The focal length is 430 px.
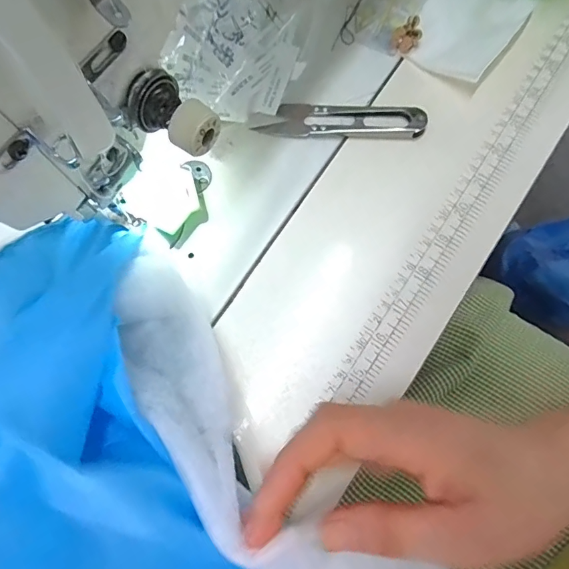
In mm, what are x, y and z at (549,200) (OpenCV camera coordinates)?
(655, -209, 1072)

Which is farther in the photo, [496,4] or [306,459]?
[496,4]

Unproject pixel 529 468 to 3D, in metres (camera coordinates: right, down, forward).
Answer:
(0.107, 0.080, 0.189)

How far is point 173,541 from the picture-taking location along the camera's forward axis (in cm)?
21.5

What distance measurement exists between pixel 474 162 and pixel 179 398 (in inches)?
9.58

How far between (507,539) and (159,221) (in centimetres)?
25.5

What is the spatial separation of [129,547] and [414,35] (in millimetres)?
358

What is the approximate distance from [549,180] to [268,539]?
1.135 metres

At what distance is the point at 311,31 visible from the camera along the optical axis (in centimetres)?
30.7

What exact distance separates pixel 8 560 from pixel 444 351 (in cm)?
35.3

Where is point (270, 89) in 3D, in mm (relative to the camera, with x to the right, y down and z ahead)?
(-10, -136, 302)

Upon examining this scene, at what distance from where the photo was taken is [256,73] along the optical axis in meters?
0.303

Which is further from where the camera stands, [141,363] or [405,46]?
[405,46]

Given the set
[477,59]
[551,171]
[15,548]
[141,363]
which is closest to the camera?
[15,548]

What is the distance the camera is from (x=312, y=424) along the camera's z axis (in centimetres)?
18.6

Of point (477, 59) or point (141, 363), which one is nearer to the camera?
point (141, 363)

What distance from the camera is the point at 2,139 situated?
0.453 feet

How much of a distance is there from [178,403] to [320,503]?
10.2 centimetres

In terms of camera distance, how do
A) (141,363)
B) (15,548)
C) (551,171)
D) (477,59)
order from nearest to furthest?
(15,548) < (141,363) < (477,59) < (551,171)

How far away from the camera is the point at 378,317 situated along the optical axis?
10.77 inches

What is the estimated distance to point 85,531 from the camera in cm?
19.6

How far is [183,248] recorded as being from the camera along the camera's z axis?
0.954 feet

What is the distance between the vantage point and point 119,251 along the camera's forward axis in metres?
0.282
